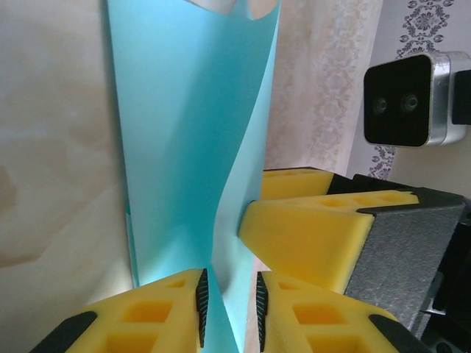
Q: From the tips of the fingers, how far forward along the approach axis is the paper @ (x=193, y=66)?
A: Around 38 millimetres
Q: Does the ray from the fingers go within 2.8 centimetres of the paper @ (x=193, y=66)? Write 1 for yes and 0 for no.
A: 0
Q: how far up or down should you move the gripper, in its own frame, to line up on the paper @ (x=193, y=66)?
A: Up: 63 millimetres
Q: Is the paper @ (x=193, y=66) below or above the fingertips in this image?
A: Above
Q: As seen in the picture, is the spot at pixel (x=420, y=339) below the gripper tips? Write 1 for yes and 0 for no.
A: 1
